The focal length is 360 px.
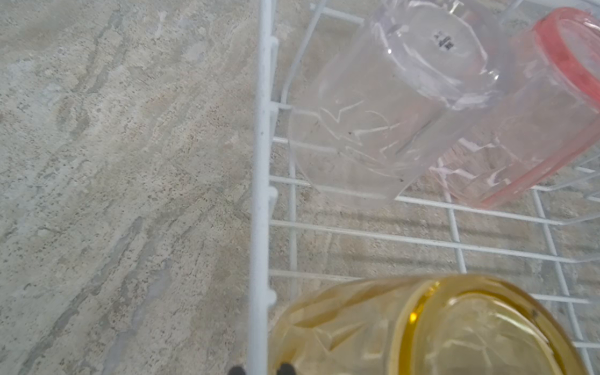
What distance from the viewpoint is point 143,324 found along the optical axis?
0.174m

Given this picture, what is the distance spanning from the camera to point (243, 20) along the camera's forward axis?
27.5cm

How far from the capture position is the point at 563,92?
0.618ft

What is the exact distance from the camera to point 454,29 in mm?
166

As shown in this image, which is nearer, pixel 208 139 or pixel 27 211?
pixel 27 211

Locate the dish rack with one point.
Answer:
[262,128]

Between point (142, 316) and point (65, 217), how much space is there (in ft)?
0.207

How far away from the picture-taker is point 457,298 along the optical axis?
0.109 m

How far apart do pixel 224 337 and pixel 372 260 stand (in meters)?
0.104

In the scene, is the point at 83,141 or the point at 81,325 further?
the point at 83,141

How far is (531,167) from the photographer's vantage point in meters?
0.221

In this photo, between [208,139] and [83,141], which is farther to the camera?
[208,139]

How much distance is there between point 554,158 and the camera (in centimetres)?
21.3

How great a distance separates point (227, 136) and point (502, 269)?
0.709 feet

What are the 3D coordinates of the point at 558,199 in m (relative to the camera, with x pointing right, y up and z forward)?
(0.218, -0.009, 0.337)

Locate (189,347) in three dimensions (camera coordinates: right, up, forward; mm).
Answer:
(-56, -75, 178)

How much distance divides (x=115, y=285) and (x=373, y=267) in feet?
0.504

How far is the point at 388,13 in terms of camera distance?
0.511ft
